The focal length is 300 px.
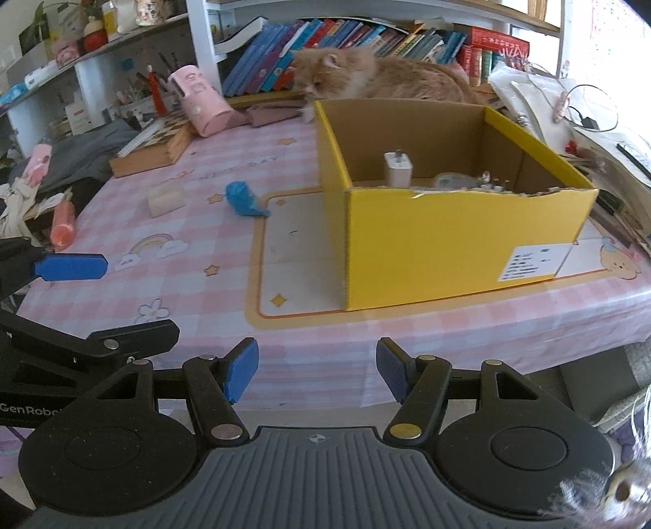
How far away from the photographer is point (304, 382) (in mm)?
277

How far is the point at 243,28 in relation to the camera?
0.52m

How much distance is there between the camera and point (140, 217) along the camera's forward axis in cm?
38.6

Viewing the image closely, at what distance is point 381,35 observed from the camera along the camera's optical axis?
569 mm

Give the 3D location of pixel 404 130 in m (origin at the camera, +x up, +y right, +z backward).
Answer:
(0.178, 0.113, -0.344)

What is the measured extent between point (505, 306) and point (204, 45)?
28.63 inches

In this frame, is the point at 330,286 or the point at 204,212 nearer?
the point at 330,286

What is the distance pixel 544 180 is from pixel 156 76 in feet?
3.29

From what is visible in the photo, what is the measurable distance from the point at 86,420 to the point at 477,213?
22.4cm

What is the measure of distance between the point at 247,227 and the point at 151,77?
1.822ft

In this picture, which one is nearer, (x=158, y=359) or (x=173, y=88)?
(x=158, y=359)

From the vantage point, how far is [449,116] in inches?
12.95

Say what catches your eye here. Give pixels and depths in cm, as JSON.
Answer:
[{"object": "charger", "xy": [398, 169], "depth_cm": 32.0}]

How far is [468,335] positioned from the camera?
0.24 meters

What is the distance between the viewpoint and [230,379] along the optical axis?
93 mm

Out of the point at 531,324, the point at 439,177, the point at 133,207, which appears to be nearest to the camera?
the point at 531,324

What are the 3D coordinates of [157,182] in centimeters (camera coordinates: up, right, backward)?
(15.3, -27.0, -45.9)

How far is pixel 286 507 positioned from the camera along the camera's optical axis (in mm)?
36
